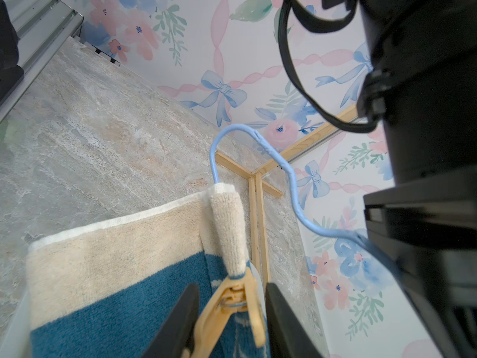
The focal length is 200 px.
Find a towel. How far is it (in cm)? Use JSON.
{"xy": [111, 272], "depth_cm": 14.0}
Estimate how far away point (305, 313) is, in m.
0.51
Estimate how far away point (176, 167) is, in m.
0.42
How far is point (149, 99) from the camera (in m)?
0.45
